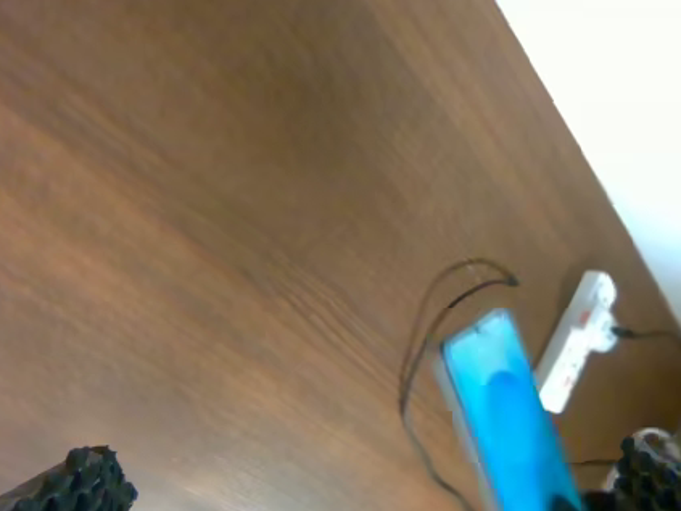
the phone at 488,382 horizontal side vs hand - Right
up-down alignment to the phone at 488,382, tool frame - 72 millimetres down
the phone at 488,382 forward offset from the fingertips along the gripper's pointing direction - 126 millimetres
